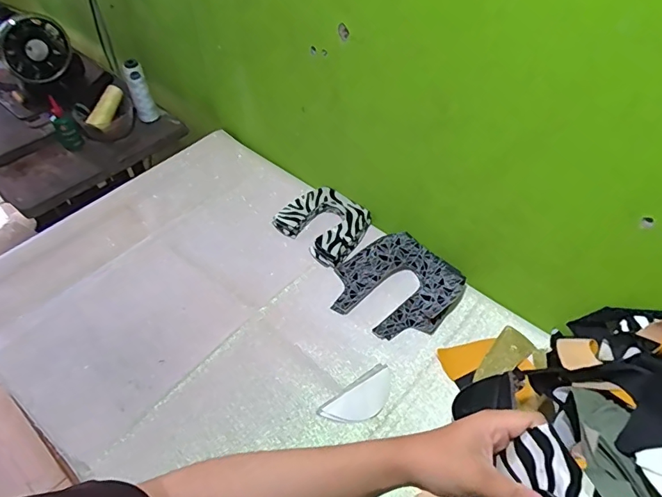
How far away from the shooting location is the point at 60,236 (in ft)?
2.781

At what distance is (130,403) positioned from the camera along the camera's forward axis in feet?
2.237

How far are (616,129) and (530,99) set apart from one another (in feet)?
0.330

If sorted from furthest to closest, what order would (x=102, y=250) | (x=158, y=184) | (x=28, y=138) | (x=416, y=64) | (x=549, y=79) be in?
(x=28, y=138) > (x=158, y=184) > (x=102, y=250) > (x=416, y=64) > (x=549, y=79)

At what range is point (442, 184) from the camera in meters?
0.733

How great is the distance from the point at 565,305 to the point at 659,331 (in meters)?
0.135

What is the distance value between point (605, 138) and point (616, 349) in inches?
10.30

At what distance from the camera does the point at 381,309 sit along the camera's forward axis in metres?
0.770

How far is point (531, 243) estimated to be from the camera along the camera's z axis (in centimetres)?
66.8

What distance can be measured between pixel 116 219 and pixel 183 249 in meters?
0.151

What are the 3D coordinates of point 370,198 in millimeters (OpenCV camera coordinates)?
(74, -94, 892)

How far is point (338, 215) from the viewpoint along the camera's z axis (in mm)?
892

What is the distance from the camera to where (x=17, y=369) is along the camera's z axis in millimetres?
714

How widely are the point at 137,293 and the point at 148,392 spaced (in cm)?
18.7

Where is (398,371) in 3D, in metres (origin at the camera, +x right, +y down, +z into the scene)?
(0.100, 0.182, 0.705)

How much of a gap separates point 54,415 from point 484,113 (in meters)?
0.713

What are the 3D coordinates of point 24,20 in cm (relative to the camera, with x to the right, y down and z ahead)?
(-63.6, -47.3, 98.3)

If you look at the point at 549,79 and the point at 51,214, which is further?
the point at 51,214

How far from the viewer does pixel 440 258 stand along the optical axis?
815mm

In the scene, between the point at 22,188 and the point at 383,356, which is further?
the point at 22,188

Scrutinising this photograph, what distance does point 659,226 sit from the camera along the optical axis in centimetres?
52.3

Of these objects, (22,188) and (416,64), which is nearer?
(416,64)

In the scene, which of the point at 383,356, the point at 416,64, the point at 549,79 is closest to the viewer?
the point at 549,79
